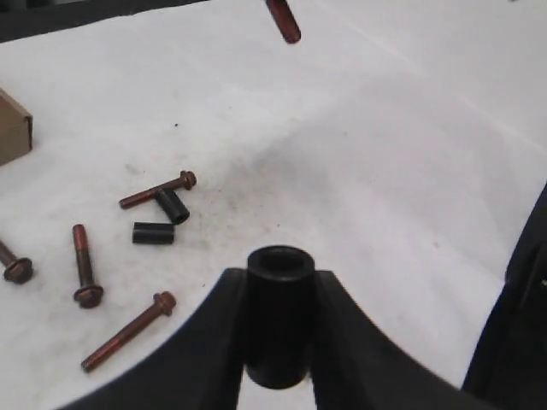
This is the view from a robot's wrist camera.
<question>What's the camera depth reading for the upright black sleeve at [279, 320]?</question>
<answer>10.3 cm</answer>
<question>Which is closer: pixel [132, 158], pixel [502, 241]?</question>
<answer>pixel [132, 158]</answer>
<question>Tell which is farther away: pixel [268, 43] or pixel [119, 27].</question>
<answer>pixel [268, 43]</answer>
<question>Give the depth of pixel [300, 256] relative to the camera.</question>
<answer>11.1 cm</answer>
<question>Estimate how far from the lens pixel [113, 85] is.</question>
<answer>49.2 cm</answer>
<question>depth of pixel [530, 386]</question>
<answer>37.1 cm</answer>
